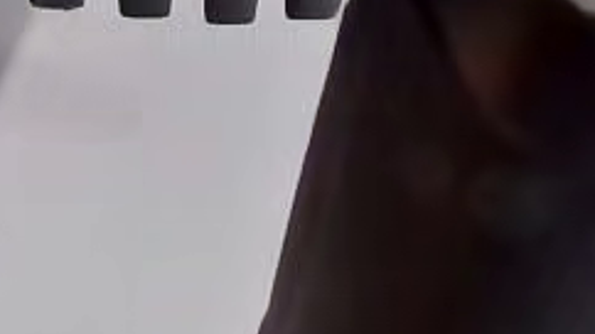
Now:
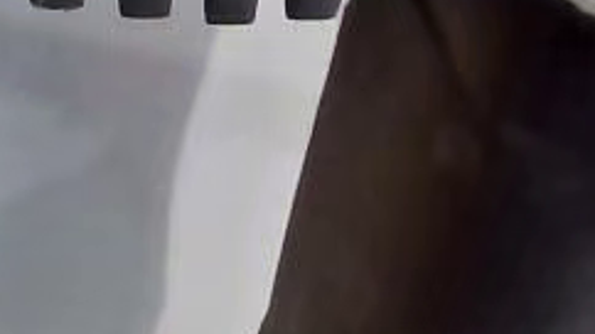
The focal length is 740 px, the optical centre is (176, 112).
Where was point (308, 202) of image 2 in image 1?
on the gripper
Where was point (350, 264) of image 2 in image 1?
on the gripper
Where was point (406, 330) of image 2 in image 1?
on the gripper
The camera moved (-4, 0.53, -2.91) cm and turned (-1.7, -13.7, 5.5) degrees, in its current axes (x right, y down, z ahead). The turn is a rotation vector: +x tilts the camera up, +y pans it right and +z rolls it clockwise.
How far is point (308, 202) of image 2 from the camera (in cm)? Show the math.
Match in image 1: it moves with the camera, so can't triangulate
Depth ≈ 6.9 cm
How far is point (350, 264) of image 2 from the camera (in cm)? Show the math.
Match in image 1: it moves with the camera, so can't triangulate
Depth ≈ 6.0 cm
